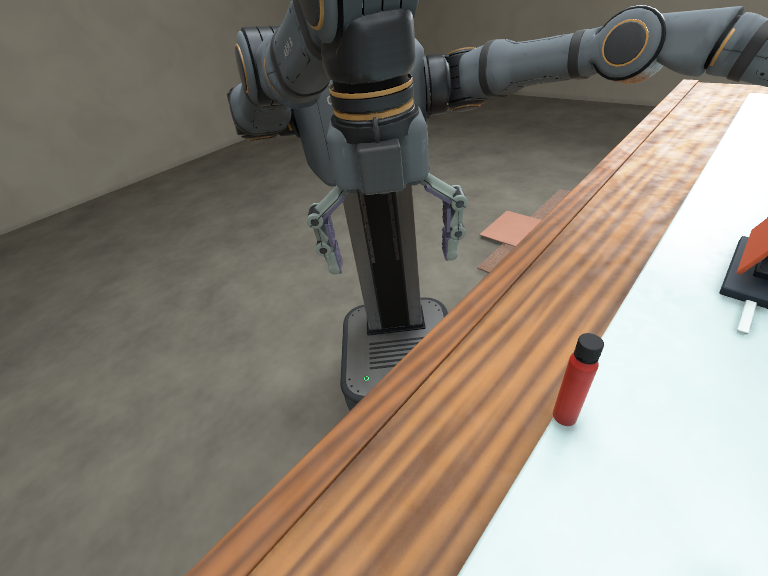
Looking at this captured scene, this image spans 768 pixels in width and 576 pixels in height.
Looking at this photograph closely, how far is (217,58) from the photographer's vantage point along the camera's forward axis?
3770mm

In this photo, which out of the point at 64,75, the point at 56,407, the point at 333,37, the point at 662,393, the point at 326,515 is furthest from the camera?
the point at 64,75

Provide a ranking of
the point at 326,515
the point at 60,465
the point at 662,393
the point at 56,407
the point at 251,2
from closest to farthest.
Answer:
the point at 326,515 < the point at 662,393 < the point at 60,465 < the point at 56,407 < the point at 251,2

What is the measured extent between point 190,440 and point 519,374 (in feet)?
4.570

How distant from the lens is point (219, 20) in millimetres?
3661

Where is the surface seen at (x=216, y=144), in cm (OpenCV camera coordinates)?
(-181.6, -155.5, 407.0)

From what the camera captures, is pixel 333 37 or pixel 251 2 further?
pixel 251 2

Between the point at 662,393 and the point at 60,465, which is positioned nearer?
the point at 662,393

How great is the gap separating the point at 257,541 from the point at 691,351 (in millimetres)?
566

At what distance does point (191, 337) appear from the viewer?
6.172 feet

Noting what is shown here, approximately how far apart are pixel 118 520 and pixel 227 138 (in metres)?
3.857

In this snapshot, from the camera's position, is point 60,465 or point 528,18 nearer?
point 60,465

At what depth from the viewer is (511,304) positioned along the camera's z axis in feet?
2.041

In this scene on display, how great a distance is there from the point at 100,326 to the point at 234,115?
191.2 cm

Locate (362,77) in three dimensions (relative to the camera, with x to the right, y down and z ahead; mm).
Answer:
(-14, -139, 248)

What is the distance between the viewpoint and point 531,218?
2.299 m

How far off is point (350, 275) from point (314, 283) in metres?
0.205

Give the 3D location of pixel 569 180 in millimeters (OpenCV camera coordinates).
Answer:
(1313, -761, 2657)

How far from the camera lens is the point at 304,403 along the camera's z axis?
1510 mm

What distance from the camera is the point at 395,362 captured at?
4.270 feet

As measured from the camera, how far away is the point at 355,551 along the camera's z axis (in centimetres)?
38.2

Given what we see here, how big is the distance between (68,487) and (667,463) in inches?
71.33

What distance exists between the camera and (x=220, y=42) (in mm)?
3737
